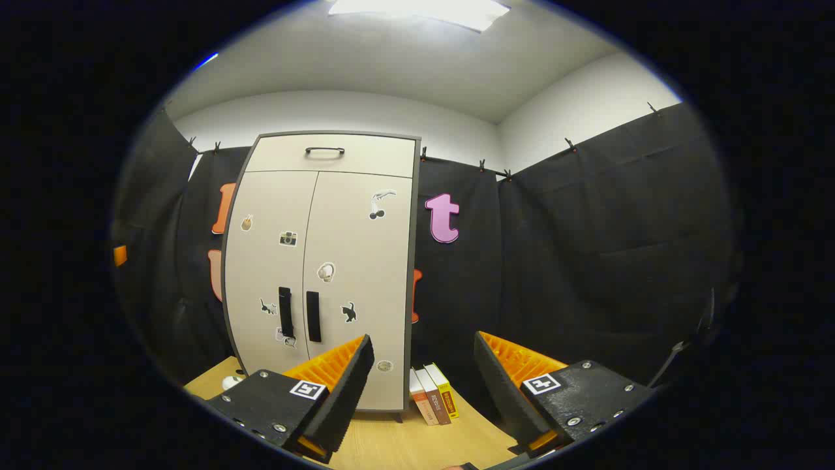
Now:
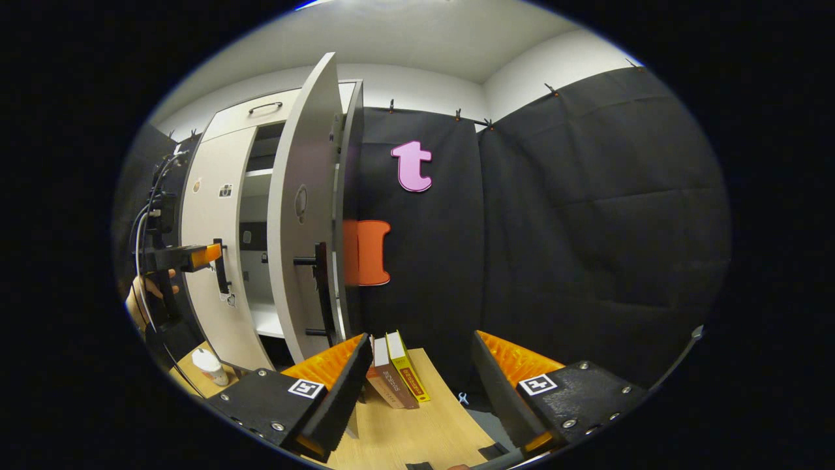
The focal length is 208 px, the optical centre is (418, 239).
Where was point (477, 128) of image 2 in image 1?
[498, 179]
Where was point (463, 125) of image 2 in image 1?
[486, 176]
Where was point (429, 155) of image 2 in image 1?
[457, 208]
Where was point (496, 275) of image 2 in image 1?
[510, 316]
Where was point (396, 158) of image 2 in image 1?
[430, 210]
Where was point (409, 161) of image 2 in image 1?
[441, 214]
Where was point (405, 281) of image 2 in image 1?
[431, 321]
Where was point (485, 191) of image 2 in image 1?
[503, 241]
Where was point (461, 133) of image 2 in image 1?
[484, 185]
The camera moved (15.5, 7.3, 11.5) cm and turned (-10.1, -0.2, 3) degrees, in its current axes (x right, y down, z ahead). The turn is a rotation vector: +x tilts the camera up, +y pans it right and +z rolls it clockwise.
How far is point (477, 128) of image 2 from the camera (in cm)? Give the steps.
Match in image 1: (498, 179)
Lens distortion: too large to triangulate
Depth ≈ 111.6 cm
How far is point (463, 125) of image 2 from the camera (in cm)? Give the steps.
Match in image 1: (486, 176)
Lens distortion: too large to triangulate
Depth ≈ 104.6 cm
